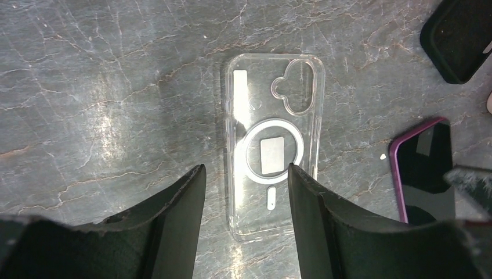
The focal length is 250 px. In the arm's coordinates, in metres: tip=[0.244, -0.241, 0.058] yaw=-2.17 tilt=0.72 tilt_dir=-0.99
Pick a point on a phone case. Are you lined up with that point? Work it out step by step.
Phone case: at (275, 81)
Going straight down, the gripper lands at: (227, 151)
Offset right in the image: about 0.038 m
Offset up in the image: about 0.053 m
Image right, in the arm's axes = (cos(yaw), sin(yaw)) = (cos(-2.17), sin(-2.17)) = (-0.564, -0.826)
Image up, in the arm's axes = (-sin(yaw), cos(yaw)) = (0.826, -0.564)
Move = offset right * image right + offset up * image up = 0.038 * (-0.564, -0.826) + 0.053 * (0.826, -0.564) = (0.022, -0.061) m
Goal = tip + move = (0.244, -0.241) + (0.022, -0.061) = (0.266, -0.302) m
Distance to move = sqrt(0.022^2 + (-0.061)^2) = 0.065 m
Lined up (within 0.02 m)? 0.065 >= 0.02, so no
